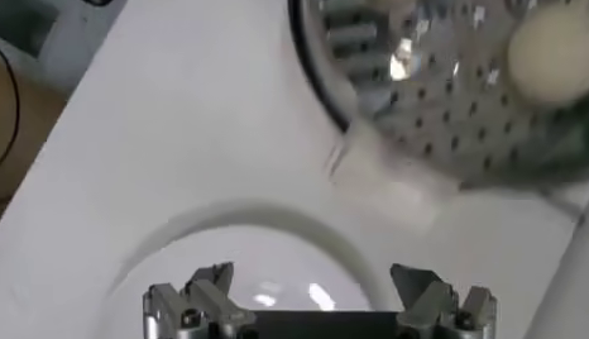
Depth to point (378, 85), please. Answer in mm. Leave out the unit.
329
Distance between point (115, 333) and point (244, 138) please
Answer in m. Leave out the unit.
0.241
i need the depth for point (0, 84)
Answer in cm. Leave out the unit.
109.7
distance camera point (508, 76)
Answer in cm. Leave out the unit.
34.5
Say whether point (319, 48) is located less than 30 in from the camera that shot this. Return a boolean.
true
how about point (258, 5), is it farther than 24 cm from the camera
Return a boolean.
true
